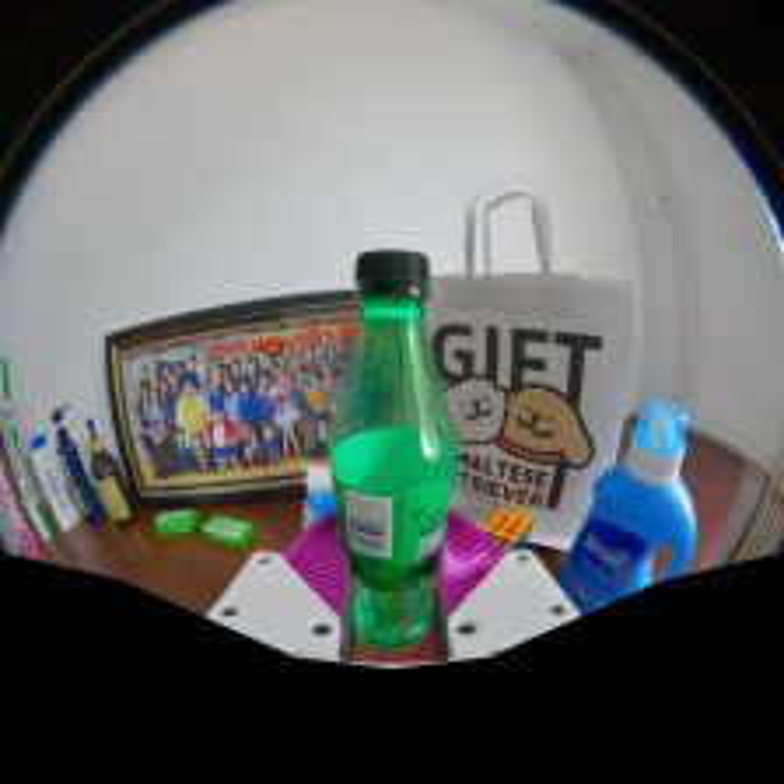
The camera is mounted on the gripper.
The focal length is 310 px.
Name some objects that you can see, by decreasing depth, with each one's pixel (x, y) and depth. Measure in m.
1. framed group photo: [236, 400], 0.485 m
2. green small packet: [222, 530], 0.381 m
3. green small packet: [169, 523], 0.375 m
4. orange puzzle cube: [505, 526], 0.334 m
5. white gift bag: [533, 372], 0.323 m

